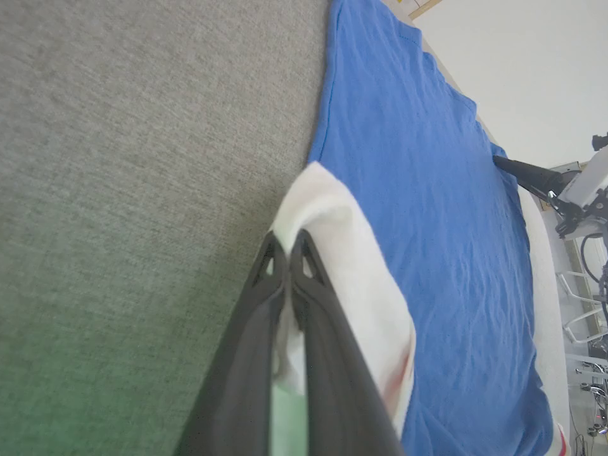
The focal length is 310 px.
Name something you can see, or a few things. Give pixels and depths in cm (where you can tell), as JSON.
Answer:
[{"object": "garment", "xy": [429, 190], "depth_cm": 22.3}, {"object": "table", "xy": [63, 190], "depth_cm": 8.0}, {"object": "sleeve", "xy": [341, 266]}]

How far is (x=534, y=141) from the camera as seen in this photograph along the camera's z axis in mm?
1390

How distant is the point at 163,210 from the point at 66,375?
0.175 ft

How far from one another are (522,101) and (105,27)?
4.846 ft

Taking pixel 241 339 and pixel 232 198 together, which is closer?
pixel 241 339

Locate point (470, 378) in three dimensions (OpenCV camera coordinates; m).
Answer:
(0.116, 0.105, 0.225)

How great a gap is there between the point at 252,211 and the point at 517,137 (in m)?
1.622

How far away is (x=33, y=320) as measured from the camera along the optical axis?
7.4 centimetres

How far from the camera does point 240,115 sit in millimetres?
122

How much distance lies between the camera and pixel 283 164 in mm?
135

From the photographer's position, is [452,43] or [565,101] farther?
[565,101]

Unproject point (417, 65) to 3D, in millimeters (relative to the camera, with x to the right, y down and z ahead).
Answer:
(92, -132, 251)

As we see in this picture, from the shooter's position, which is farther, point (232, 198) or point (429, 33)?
point (429, 33)

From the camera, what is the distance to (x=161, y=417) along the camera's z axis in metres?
0.094

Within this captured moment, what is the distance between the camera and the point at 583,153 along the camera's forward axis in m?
1.407

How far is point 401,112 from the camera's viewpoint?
0.703 ft

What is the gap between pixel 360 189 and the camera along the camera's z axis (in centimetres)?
16.3

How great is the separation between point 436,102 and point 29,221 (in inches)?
11.35
